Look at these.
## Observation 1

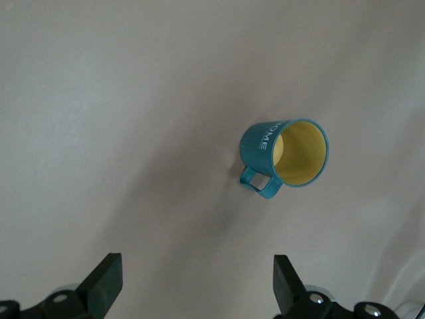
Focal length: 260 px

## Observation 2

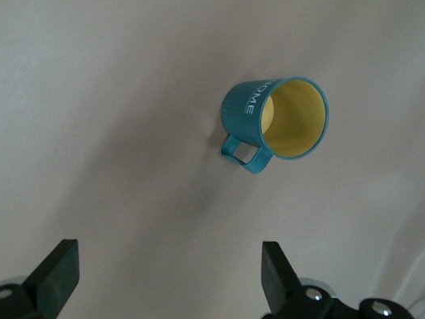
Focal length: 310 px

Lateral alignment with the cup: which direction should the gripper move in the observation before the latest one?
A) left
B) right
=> B
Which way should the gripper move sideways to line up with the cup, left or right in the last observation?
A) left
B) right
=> B
